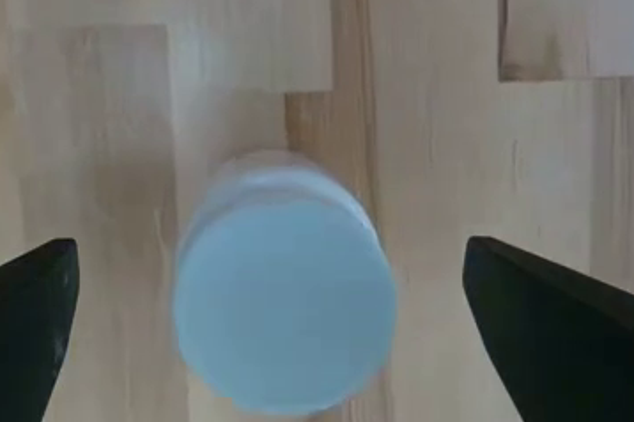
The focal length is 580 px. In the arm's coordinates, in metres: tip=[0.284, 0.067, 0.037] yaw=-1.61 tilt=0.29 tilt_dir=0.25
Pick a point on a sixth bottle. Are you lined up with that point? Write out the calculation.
Sixth bottle: at (286, 286)
Going straight down, the gripper lands at: (287, 271)
Offset right in the picture ≈ 0.000 m
Offset up in the picture ≈ 0.002 m
Picture right, in the arm's axes = (cos(yaw), sin(yaw)) = (cos(-1.61), sin(-1.61)) = (-0.039, -0.999)
Picture up, in the arm's axes = (-sin(yaw), cos(yaw)) = (0.999, -0.039)
Move = offset right * picture right + offset up * picture up = 0.000 * (-0.039, -0.999) + 0.002 * (0.999, -0.039) = (0.002, 0.000) m
New position = tip + move = (0.284, 0.067) + (0.002, 0.000) = (0.286, 0.067) m
Distance to move = sqrt(0.002^2 + 0.000^2) = 0.002 m
Lined up (within 0.02 m)? 0.002 < 0.02, so yes
